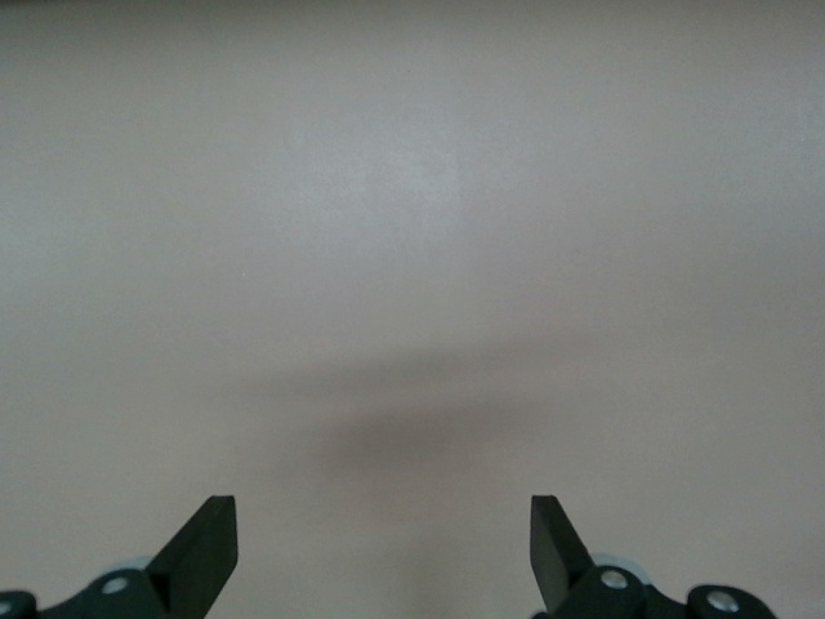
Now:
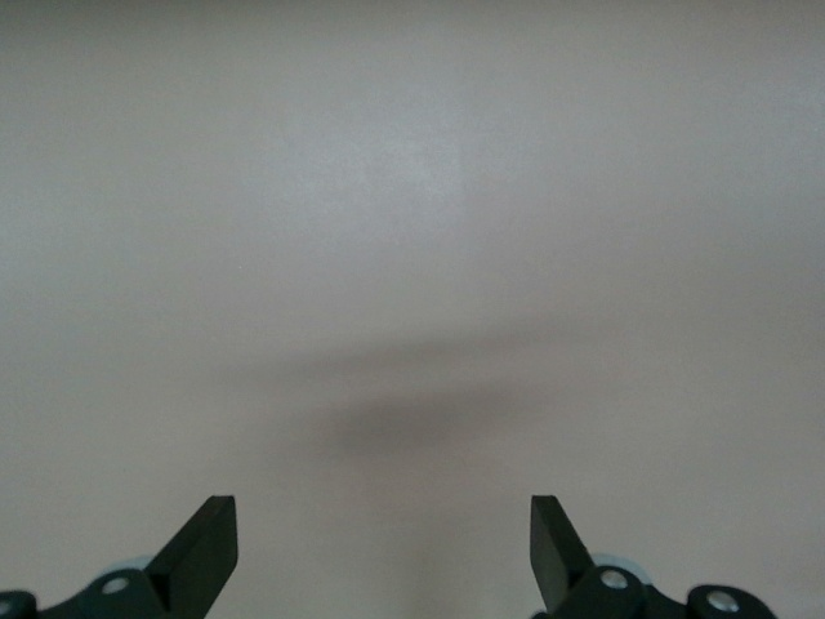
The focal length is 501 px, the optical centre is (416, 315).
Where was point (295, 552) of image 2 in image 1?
[297, 556]
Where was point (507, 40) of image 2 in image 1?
[502, 54]
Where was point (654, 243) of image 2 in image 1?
[647, 248]
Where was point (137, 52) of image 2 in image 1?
[144, 67]
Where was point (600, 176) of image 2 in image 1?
[594, 183]
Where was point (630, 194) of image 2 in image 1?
[624, 201]
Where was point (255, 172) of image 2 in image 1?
[259, 182]
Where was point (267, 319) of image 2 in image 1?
[270, 325]
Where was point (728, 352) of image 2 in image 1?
[723, 355]
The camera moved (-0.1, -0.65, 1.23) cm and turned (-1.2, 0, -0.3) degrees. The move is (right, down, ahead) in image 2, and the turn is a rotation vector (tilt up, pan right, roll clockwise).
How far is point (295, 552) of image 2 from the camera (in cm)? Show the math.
Match in image 1: (297, 556)
Lens distortion: small
With the camera's turn undone = (297, 556) rotated by (1.2, 0, 0.3) degrees = (297, 543)
Parallax in y = 543 - 552 = -9 px, too small to triangulate
Estimated depth ≈ 63.5 cm
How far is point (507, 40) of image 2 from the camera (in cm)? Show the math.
Match in image 1: (502, 54)
Lens distortion: small
With the camera's turn undone = (502, 54) rotated by (1.2, 0, 0.3) degrees = (504, 41)
Parallax in x = 504 - 507 = -3 px, too small to triangulate
Estimated depth ≈ 54.9 cm
